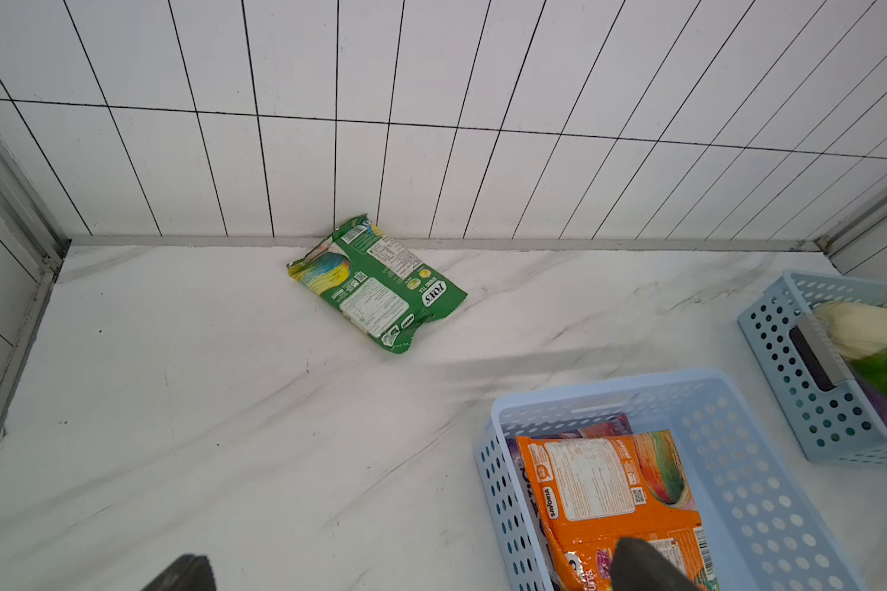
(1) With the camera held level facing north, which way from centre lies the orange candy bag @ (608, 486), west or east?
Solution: east
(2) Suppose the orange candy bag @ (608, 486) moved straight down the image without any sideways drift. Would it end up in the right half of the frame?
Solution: yes
